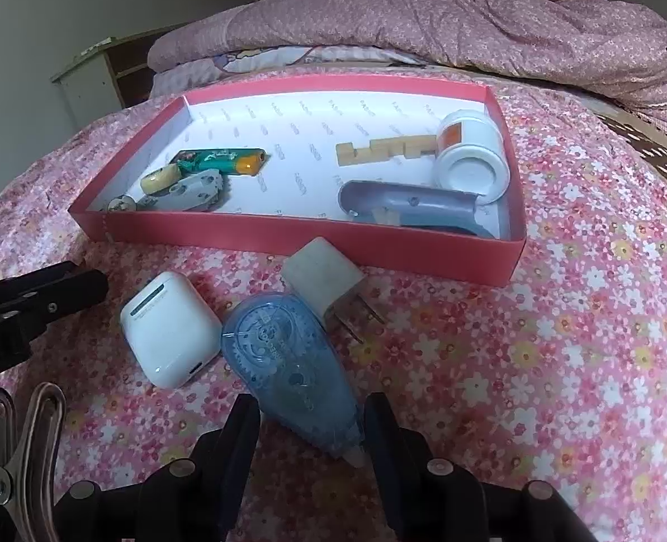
In this picture, how far from the camera is the spot at <186, 204>? Round it. Reply in plain English.
20 centimeters.
Where in the image do you see the correction tape dispenser, and how far from the camera (in centimetres)?
<291, 370>, 12 centimeters
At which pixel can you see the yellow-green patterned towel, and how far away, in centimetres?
I can't find the yellow-green patterned towel in this picture.
